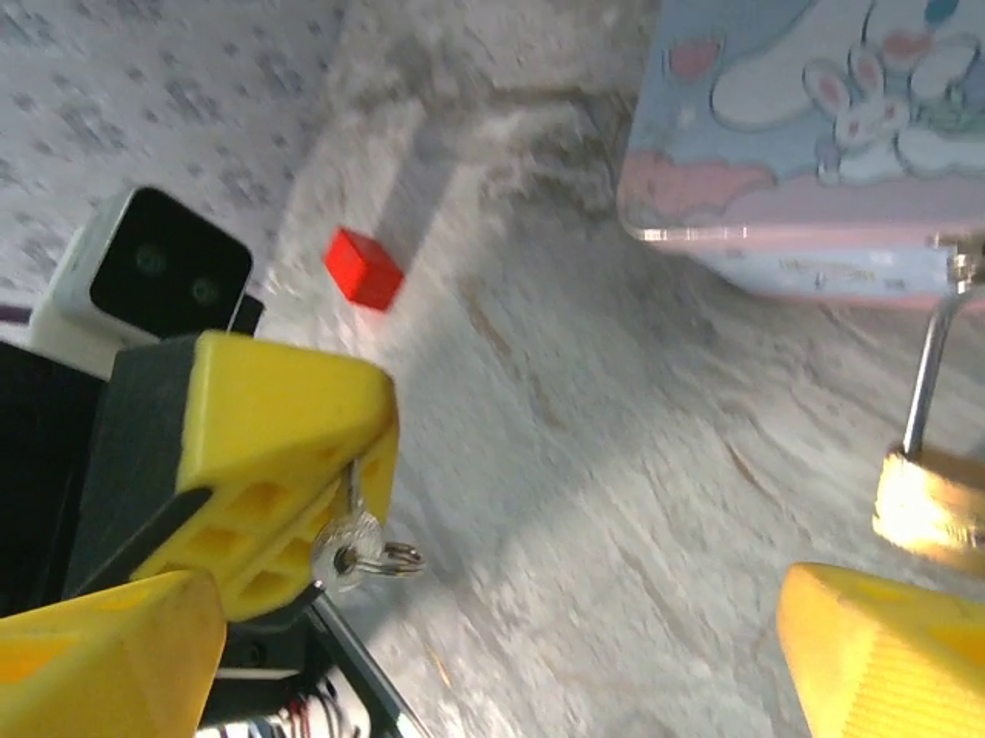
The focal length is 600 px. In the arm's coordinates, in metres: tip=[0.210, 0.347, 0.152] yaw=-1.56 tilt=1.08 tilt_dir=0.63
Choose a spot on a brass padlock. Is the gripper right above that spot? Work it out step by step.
Brass padlock: at (931, 488)
Where the gripper would land: (830, 588)
Gap right in the picture ≈ 0.036 m
Gap up in the picture ≈ 0.023 m
Picture right, in the arm's axes = (cos(yaw), sin(yaw)) = (cos(-1.56), sin(-1.56)) = (0.011, -1.000)
Picture up, in the arm's axes = (-sin(yaw), cos(yaw)) = (1.000, 0.011)
Move = gap right · picture right + gap up · picture up = 0.036 · (0.011, -1.000) + 0.023 · (1.000, 0.011) = (0.023, -0.036) m
Target = tip + move = (0.210, 0.347) + (0.023, -0.036) = (0.233, 0.311) m
Length of the move = √(0.023² + (-0.036)²) = 0.043 m
Lined up (within 0.02 m)? 0.043 ≥ 0.02, so no
